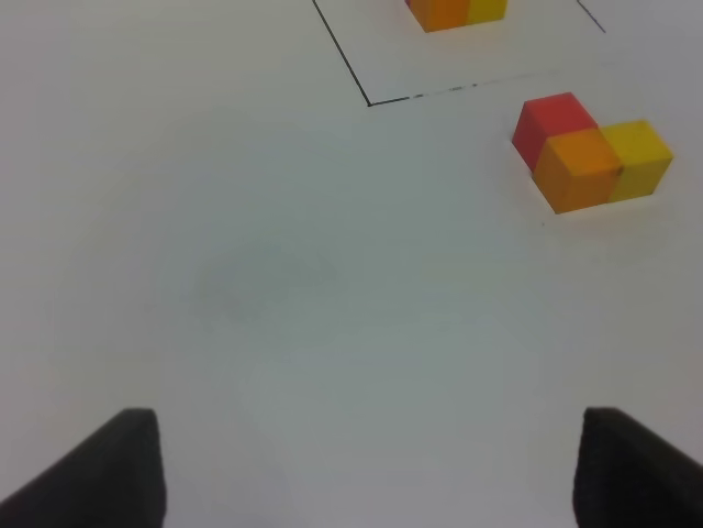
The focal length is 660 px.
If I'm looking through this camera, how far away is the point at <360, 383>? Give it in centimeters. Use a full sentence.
Measured from the camera, the point at <360, 383> is 39 centimetres away.
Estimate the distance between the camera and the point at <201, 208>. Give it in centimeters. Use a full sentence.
From where the picture was taken, the point at <201, 208> is about 46 centimetres away.
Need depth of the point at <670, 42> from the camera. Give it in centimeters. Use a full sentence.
The range from the camera to the point at <670, 42> is 60 centimetres.
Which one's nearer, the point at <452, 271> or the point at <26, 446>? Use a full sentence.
Looking at the point at <452, 271> and the point at <26, 446>, what sits nearer the lens is the point at <26, 446>.
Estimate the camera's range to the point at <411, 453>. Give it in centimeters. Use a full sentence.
The depth of the point at <411, 453> is 36 centimetres.
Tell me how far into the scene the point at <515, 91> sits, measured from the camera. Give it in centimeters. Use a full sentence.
From where the picture was taken, the point at <515, 91> is about 55 centimetres away.
